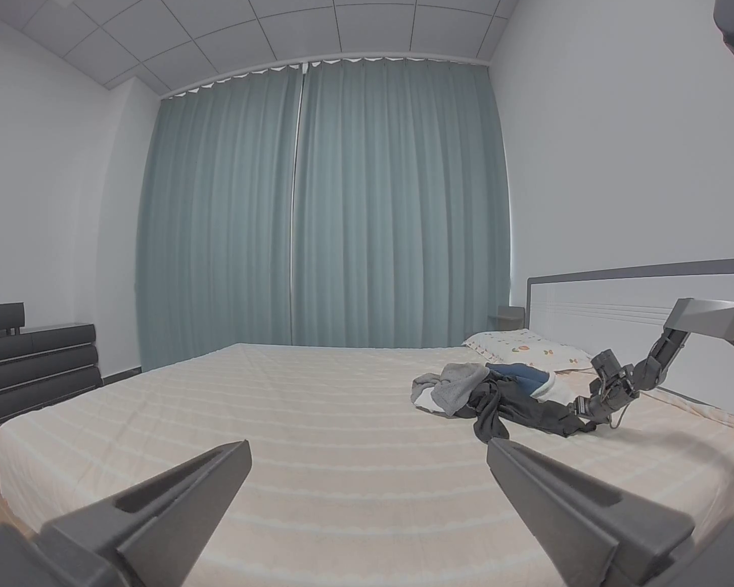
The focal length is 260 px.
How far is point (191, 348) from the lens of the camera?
1.991m

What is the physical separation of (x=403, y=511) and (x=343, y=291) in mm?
1679

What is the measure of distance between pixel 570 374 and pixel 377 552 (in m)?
1.083

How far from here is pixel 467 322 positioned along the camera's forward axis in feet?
6.314

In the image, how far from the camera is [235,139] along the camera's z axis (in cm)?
198.4

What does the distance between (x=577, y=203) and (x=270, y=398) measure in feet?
5.416

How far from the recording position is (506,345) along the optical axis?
1142mm

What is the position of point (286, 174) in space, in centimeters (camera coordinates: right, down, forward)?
(-63.3, -95.8, 195.9)

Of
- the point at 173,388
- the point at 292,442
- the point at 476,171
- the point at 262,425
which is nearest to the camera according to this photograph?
the point at 292,442

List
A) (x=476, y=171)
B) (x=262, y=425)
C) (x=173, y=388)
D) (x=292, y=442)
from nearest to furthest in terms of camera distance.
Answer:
1. (x=292, y=442)
2. (x=262, y=425)
3. (x=173, y=388)
4. (x=476, y=171)

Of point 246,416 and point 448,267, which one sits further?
point 448,267

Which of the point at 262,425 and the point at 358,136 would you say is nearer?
the point at 262,425

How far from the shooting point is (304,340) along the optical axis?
1.947m

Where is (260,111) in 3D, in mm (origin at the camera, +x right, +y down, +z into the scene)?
(-928, -1619, 1979)

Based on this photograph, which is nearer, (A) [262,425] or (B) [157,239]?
(A) [262,425]

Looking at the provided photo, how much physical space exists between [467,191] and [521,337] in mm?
1203

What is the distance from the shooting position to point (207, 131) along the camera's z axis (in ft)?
6.565

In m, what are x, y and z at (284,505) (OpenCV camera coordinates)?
(-0.129, 0.323, 0.316)

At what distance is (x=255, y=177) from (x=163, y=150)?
1.195 metres

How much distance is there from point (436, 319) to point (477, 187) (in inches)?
43.10

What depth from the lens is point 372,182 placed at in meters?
1.938

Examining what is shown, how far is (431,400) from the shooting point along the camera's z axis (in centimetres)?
67.1

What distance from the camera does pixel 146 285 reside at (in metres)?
2.016
